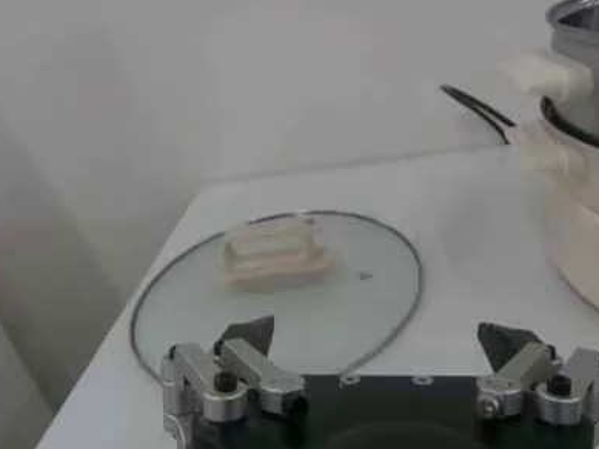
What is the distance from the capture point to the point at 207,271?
0.546 m

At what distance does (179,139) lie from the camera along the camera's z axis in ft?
2.390

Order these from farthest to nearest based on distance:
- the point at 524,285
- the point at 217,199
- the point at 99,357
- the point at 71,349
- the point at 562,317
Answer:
the point at 71,349 > the point at 217,199 > the point at 99,357 > the point at 524,285 > the point at 562,317

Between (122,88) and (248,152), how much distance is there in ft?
0.612

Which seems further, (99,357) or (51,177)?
(51,177)

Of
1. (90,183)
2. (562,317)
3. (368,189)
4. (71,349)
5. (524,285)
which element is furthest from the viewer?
(71,349)

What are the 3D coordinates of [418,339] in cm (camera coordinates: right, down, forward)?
(9.7, 9.3, 40.6)

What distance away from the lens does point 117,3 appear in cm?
64.5

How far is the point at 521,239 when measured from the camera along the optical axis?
0.491m

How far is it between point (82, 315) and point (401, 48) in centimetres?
68.6

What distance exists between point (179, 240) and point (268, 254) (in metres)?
0.179

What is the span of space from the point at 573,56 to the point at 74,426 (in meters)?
0.452

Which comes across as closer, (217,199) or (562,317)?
(562,317)

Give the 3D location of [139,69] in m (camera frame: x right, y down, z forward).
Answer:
(-0.209, -0.204, 0.685)

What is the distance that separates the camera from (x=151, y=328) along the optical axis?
487 mm

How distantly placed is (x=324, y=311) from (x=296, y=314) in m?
0.025

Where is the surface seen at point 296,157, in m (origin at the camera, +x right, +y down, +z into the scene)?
(-0.003, -0.096, 0.724)

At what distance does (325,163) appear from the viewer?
0.725 meters

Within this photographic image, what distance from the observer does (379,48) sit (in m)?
0.637

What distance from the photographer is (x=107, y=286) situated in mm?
873

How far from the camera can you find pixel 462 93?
639 mm

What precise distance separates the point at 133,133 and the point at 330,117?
0.277 m

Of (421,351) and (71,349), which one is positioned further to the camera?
(71,349)
